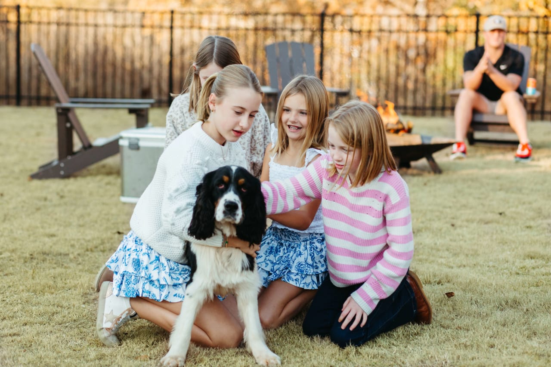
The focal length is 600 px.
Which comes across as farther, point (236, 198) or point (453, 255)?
point (453, 255)

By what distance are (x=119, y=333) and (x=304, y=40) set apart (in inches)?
590

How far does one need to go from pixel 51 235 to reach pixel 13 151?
178 inches

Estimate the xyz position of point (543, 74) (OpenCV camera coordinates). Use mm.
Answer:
(6408, -2610, 14297)

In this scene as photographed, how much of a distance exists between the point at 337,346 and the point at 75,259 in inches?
84.0

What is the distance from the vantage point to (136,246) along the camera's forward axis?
2.98 metres

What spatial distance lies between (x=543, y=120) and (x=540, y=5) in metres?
2.83

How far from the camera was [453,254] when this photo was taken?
4281mm

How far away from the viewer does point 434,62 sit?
53.3 ft

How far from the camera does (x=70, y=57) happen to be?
1623 cm

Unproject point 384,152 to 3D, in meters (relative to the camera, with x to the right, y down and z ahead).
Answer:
(0.52, -0.15, 2.86)

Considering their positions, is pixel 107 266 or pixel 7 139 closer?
pixel 107 266

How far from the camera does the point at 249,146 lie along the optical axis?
12.6 feet

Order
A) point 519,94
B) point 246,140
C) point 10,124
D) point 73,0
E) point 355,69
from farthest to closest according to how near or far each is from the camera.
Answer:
1. point 73,0
2. point 355,69
3. point 10,124
4. point 519,94
5. point 246,140

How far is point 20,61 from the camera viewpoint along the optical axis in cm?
1492

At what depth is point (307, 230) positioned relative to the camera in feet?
11.1

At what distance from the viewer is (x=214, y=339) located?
112 inches

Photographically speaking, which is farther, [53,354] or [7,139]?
[7,139]

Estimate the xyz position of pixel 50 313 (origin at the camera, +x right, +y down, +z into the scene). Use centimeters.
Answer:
(-121, 70, 322)

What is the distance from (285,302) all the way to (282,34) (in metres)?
14.4

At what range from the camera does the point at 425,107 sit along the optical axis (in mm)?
14766

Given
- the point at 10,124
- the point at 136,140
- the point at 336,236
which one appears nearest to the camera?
the point at 336,236

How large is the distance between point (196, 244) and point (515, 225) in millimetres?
3301
